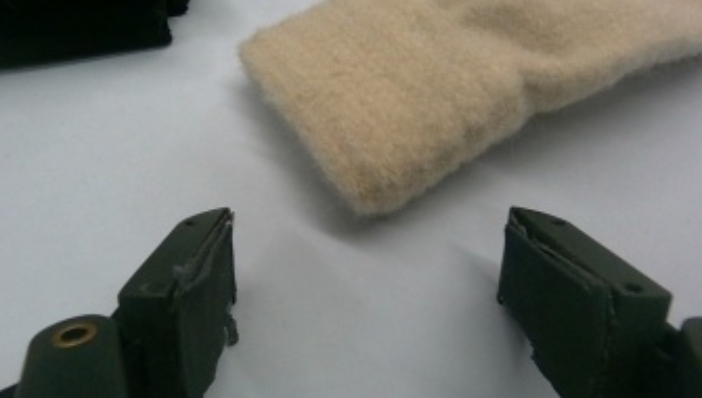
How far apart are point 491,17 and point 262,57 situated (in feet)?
0.201

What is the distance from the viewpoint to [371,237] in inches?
4.53

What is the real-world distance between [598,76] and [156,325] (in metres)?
0.107

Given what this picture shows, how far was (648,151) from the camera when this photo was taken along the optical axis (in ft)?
0.429

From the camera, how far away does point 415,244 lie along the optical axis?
0.114 metres

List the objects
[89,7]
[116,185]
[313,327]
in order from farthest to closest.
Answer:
[89,7], [116,185], [313,327]

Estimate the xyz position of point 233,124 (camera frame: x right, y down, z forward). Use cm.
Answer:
(-3.5, -2.2, 13.6)

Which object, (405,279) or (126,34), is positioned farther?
(126,34)

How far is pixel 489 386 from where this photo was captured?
0.097 meters

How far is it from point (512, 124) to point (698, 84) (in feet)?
0.261

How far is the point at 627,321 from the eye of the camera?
6.2 centimetres

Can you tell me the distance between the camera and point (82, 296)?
0.347 feet

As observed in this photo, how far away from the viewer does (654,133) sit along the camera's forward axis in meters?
0.135

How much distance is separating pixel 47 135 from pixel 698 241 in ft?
0.594

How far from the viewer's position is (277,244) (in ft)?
0.373

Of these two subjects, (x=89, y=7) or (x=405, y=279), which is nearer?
(x=405, y=279)

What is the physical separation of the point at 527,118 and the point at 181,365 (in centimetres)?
9.2

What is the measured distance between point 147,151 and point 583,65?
11.6cm

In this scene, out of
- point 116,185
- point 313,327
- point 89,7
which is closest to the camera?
point 313,327

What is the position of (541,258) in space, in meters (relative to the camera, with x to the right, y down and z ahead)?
(0.032, 0.010, 0.078)

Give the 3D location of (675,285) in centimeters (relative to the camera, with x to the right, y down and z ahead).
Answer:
(7.6, 2.0, 10.9)

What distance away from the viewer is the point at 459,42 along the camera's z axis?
0.117 metres

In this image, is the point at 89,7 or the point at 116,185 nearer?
the point at 116,185
